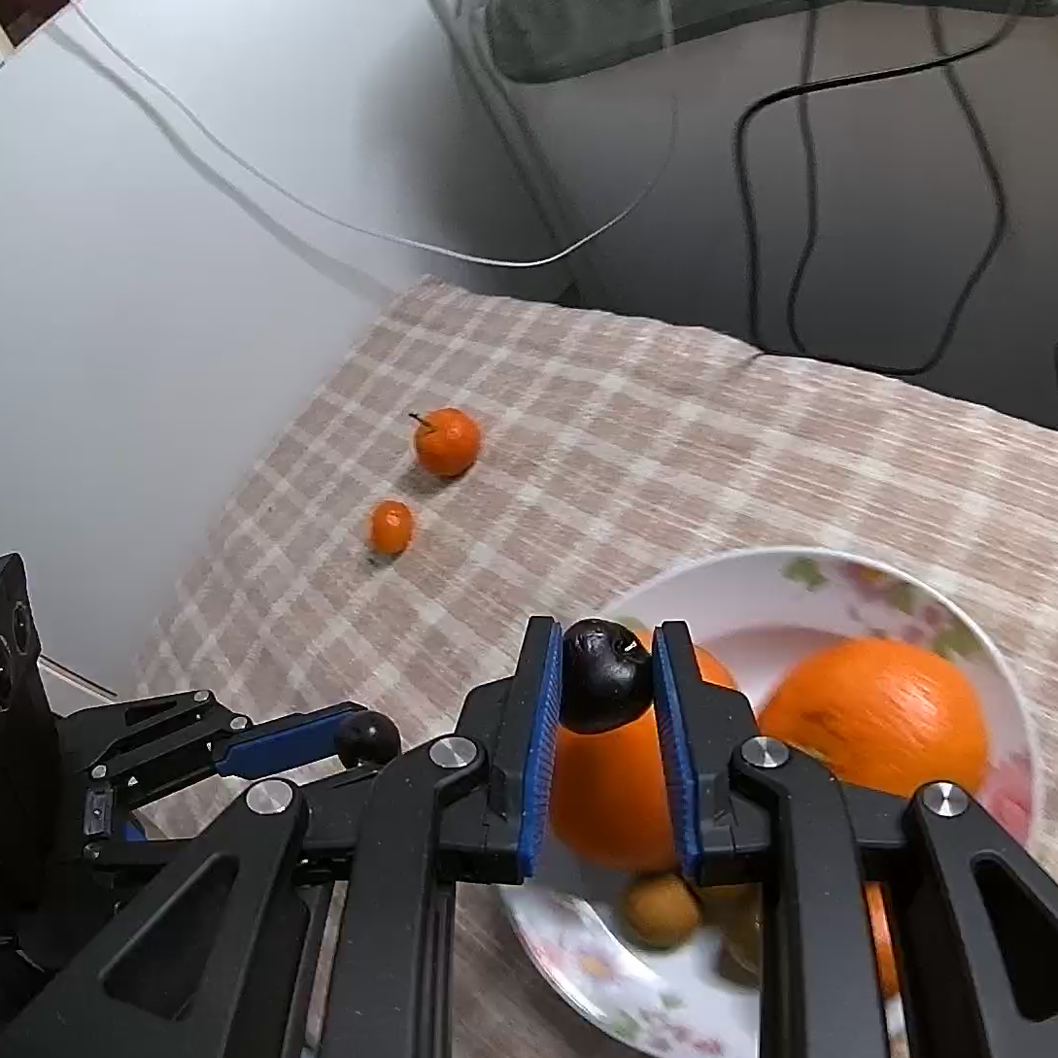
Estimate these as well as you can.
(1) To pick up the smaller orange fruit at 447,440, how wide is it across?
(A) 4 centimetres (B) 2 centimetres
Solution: (A)
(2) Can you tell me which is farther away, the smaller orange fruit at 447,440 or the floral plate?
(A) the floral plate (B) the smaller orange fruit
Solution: (B)
